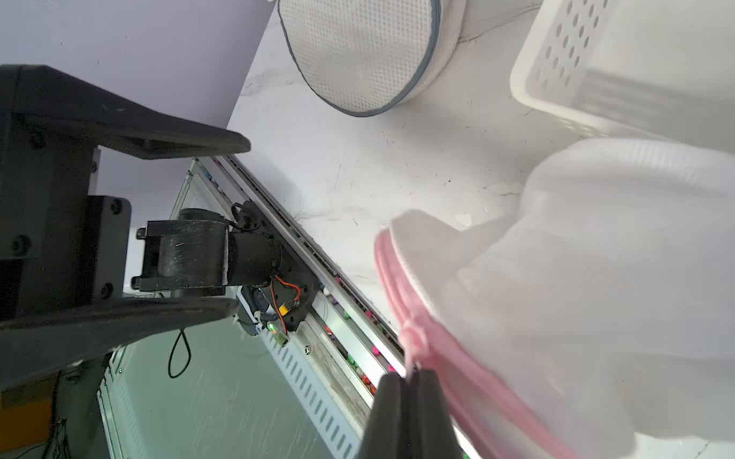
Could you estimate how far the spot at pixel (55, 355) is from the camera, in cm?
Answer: approx. 15.1 cm
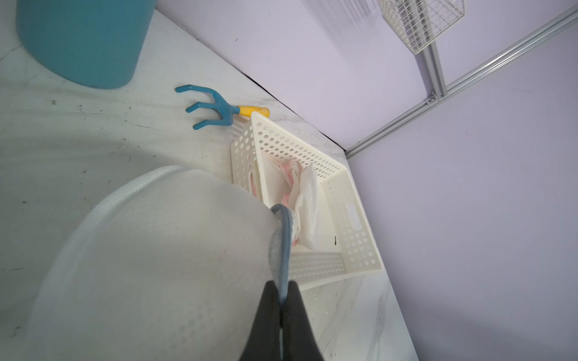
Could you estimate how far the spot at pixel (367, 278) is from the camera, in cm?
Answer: approx. 55.1 cm
